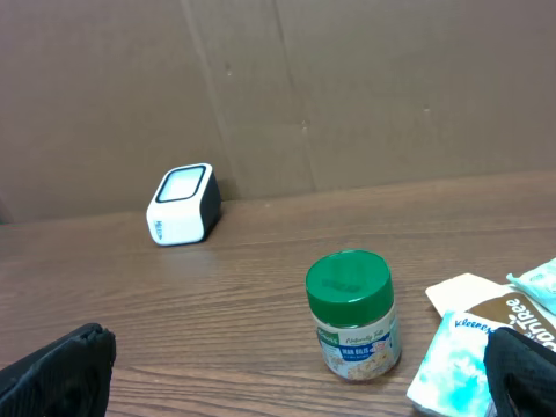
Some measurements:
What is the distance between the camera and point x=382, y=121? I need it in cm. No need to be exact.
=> Close to 57 centimeters.
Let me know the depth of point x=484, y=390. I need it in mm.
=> Its depth is about 223 millimeters.
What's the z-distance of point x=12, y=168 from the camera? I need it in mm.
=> Depth: 874 millimeters.
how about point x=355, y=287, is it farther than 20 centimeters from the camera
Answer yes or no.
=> yes
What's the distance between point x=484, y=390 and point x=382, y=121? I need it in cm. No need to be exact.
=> Roughly 43 centimeters.
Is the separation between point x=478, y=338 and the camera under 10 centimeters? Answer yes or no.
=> no
